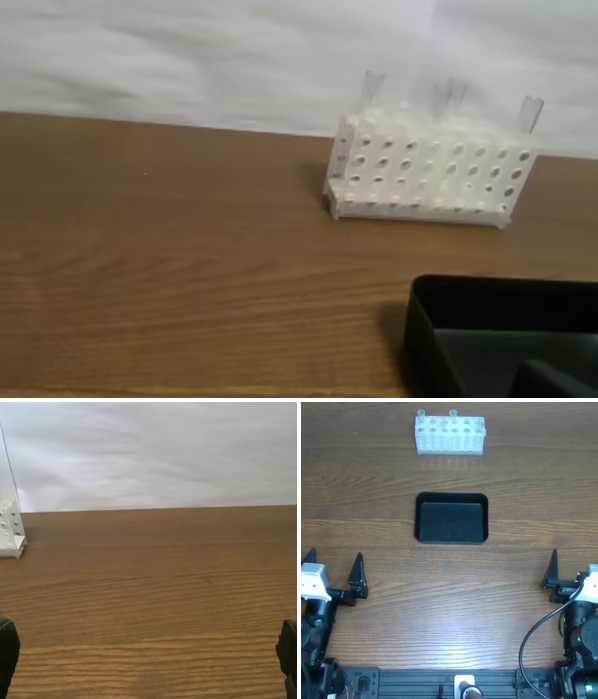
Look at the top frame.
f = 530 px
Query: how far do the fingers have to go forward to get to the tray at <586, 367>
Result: 20.7 centimeters
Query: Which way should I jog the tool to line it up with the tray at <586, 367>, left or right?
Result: Right
